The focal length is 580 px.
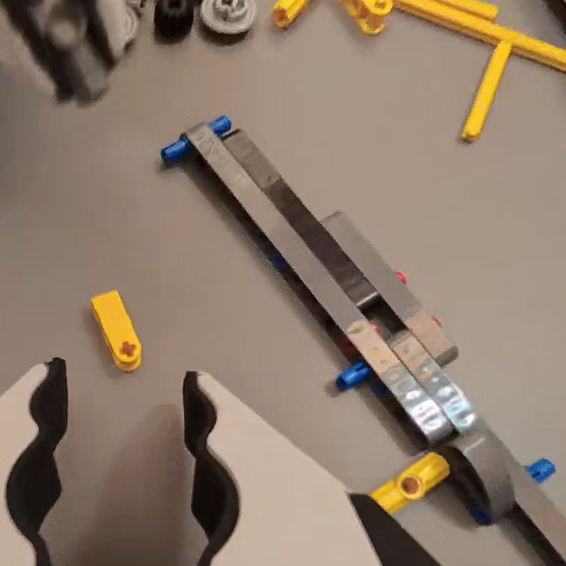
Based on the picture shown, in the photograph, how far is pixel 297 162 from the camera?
0.677 feet

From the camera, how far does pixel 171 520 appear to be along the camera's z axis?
0.461ft

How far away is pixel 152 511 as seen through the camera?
140mm

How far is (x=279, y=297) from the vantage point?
0.181 metres

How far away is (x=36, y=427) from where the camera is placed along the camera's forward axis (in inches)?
3.84
